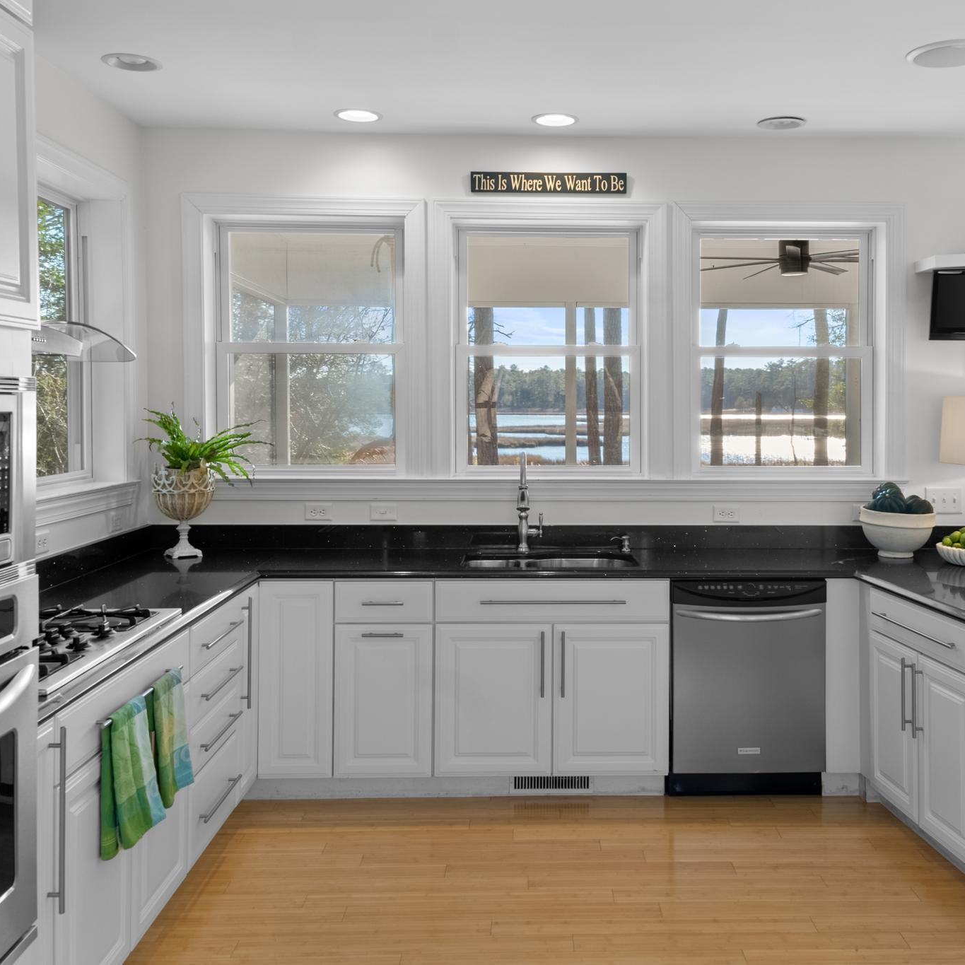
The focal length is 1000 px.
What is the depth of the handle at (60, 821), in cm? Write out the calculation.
Edges: (59, 726), (58, 913)
Physical size ≈ 39.3 cm
Size in pixels = √((59 − 58)² + (913 − 726)²) = 187 px
Distance from the camera = focal length × physical size ÷ size in pixels = 1000 × 39.3 ÷ 187 = 210.2 cm
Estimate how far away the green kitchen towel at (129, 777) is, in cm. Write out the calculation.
Edges: (133, 698), (132, 846)
Physical size ≈ 36.3 cm
Size in pixels = √((133 − 132)² + (846 − 698)²) = 148 px
Distance from the camera = focal length × physical size ÷ size in pixels = 1000 × 36.3 ÷ 148 = 245.3 cm
